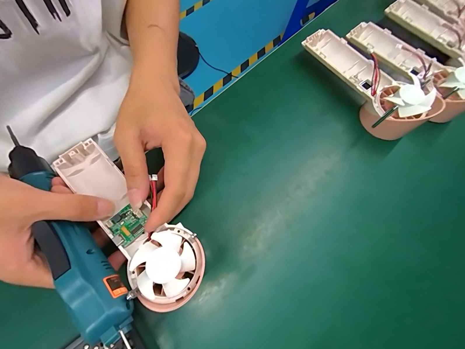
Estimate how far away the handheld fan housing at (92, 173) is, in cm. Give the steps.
Edge pixels: (86, 139), (186, 303)
Real size ≈ 17.5 cm
Size in the image = √((186 − 86)² + (303 − 139)²) = 192 px
Focal length ≈ 220 px
Depth = focal length × real size ÷ size in the image = 220 × 17.5 ÷ 192 = 20.1 cm
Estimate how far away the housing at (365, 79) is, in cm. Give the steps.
Edge pixels: (322, 28), (402, 136)
Real size ≈ 17.4 cm
Size in the image = √((402 − 322)² + (136 − 28)²) = 134 px
Depth = focal length × real size ÷ size in the image = 220 × 17.4 ÷ 134 = 28.6 cm
